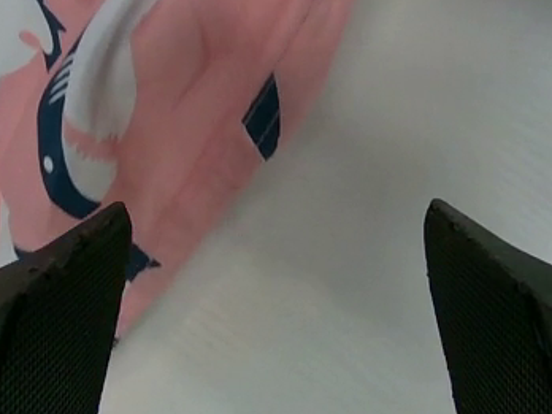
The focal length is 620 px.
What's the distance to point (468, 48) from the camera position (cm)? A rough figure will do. 21
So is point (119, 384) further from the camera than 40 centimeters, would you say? No
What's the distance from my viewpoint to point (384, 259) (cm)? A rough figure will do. 24
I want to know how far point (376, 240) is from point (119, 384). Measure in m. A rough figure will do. 0.14
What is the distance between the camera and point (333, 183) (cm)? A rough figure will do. 24
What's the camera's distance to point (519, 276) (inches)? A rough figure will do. 4
